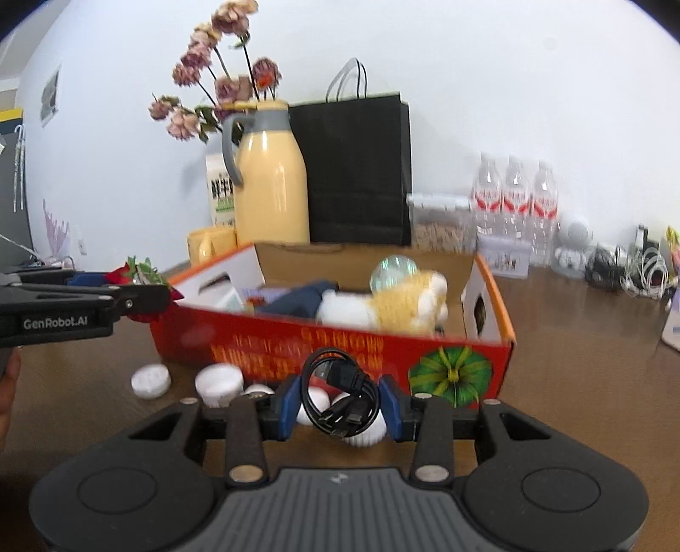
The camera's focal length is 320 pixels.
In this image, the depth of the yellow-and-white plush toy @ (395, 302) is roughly 257 millimeters.
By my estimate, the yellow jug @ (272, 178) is 500 millimeters from the camera.
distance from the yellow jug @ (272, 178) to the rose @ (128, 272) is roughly 364 millimeters
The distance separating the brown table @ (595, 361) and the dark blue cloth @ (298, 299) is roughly 339 millimeters.
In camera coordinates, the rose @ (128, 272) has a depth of 194 millimeters.
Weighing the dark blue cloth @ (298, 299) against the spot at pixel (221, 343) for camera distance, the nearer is the spot at pixel (221, 343).
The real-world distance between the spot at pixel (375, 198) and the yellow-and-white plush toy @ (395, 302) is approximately 383 millimeters.
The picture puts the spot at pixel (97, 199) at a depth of 1062 millimeters.
